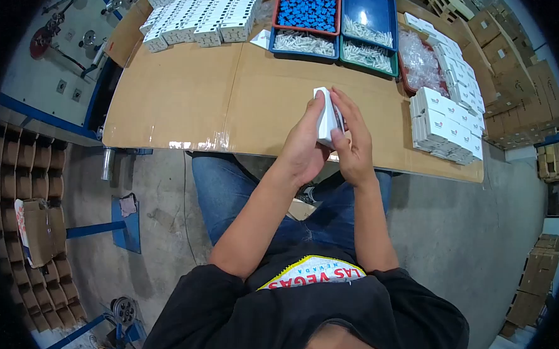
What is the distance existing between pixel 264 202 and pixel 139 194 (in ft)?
4.67

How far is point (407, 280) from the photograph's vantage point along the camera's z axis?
263mm

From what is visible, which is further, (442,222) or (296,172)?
(442,222)

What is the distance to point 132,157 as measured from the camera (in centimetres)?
119.2

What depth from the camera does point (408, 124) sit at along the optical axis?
21.74 inches

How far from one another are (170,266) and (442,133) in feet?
5.77

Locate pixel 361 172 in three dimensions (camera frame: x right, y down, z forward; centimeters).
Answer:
(13.5, -0.3, 29.8)

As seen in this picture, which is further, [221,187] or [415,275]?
[415,275]

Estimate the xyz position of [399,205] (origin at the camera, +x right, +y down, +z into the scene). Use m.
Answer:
(0.895, 0.228, 1.227)

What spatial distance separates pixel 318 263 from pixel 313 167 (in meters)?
0.19

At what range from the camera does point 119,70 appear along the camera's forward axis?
1.794ft

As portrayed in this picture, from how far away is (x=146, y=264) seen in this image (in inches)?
46.87

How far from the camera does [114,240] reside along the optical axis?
118.3 centimetres

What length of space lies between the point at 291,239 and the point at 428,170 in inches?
21.69

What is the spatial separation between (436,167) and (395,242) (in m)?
0.90

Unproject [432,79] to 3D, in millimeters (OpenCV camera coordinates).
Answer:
(620, -392, 529)

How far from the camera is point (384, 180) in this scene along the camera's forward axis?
22.45 inches

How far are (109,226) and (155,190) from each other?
0.71 metres

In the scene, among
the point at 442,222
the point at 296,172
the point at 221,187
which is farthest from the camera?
the point at 442,222

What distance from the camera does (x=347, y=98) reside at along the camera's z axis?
29.5 cm

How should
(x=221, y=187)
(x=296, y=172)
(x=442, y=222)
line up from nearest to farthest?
(x=296, y=172), (x=221, y=187), (x=442, y=222)

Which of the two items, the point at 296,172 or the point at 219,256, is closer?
the point at 296,172

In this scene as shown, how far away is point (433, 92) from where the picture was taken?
433 mm
